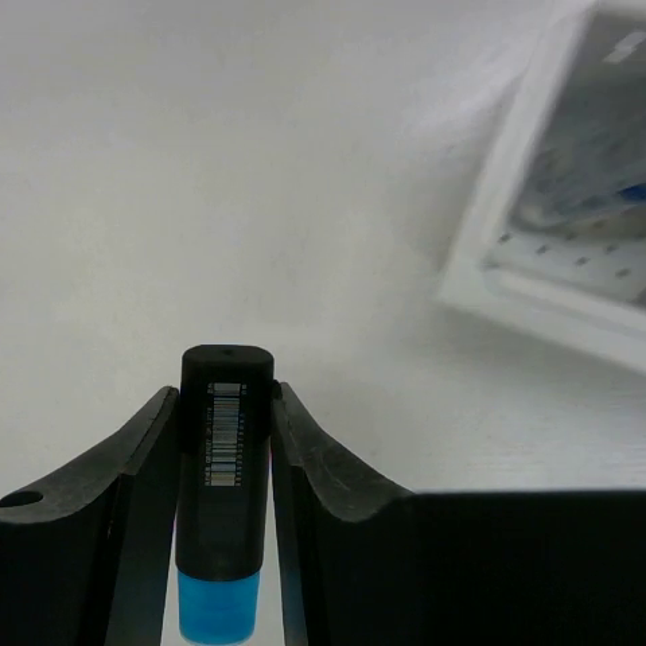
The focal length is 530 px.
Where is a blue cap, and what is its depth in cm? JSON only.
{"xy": [218, 608], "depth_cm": 15.7}
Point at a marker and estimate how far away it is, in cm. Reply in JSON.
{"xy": [226, 380], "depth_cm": 13.6}
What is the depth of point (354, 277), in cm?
30.2
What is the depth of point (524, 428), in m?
0.282
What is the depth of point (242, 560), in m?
0.151
